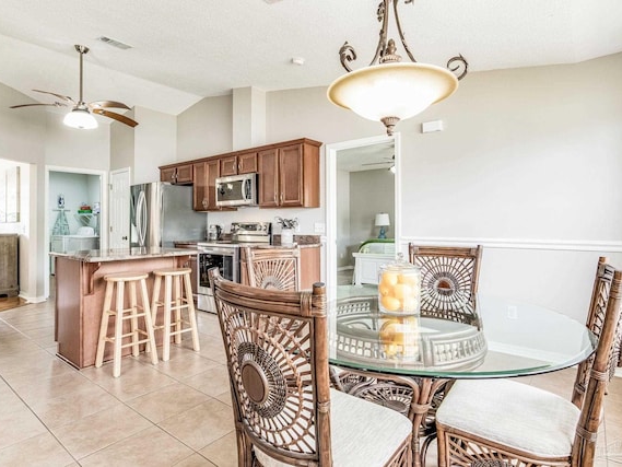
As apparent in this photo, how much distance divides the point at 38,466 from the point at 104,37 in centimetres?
374

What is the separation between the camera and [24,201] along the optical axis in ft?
18.3

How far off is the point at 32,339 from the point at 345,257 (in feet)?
20.9

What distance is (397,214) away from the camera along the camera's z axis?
388cm

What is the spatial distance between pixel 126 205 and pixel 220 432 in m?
5.12

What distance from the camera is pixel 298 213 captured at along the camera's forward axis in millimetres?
4716

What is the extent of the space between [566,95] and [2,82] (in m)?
6.59

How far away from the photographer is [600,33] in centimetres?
258

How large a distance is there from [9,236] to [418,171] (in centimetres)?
619

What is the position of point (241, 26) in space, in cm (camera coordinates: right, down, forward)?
(-62, -182, 317)

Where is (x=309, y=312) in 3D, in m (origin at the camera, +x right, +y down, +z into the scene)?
(0.00, 0.19, 0.89)

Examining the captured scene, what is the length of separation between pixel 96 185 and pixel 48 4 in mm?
6034

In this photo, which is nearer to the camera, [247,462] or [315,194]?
[247,462]

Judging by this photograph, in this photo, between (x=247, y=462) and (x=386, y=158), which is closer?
(x=247, y=462)

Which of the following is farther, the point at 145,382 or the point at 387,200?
the point at 387,200

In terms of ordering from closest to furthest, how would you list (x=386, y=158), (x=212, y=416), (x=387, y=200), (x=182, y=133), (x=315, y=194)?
(x=212, y=416), (x=315, y=194), (x=182, y=133), (x=386, y=158), (x=387, y=200)

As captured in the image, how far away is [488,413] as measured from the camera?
4.45 ft

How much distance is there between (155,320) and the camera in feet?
11.1

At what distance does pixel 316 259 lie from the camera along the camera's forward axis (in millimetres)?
4496

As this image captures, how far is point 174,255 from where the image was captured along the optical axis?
331cm

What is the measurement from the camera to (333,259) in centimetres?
452

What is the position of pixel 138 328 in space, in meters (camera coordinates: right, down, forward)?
(-1.58, 0.87, 3.26)

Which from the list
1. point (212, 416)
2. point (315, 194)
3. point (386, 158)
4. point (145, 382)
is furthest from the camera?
point (386, 158)
